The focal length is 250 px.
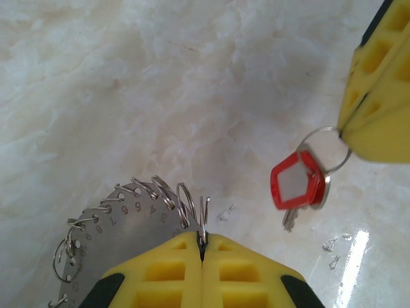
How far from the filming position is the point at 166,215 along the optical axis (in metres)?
0.107

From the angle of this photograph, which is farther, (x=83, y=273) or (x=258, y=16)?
(x=258, y=16)

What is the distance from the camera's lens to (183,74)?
0.235 meters

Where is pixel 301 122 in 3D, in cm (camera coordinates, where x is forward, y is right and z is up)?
(21.0, 8.3, 2.8)

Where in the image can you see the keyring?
(128, 231)

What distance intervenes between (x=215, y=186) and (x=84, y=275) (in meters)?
0.101

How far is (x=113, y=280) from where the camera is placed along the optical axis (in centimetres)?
6.1

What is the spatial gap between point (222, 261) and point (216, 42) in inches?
9.09

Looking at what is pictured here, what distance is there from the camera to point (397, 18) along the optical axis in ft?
0.267

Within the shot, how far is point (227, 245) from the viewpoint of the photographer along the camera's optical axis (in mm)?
81

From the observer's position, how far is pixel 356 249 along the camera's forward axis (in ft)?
0.546

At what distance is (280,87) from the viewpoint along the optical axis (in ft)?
0.741

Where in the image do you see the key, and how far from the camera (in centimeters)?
(296, 183), 10.3 centimeters

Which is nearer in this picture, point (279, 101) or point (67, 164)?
point (67, 164)

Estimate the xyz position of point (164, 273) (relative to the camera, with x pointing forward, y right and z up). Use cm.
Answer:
(7.3, -1.1, -3.4)

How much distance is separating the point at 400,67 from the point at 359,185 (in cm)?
13.9

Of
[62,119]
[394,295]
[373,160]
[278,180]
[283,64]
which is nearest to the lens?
[373,160]

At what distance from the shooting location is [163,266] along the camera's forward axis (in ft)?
0.238

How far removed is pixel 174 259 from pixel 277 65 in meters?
0.217
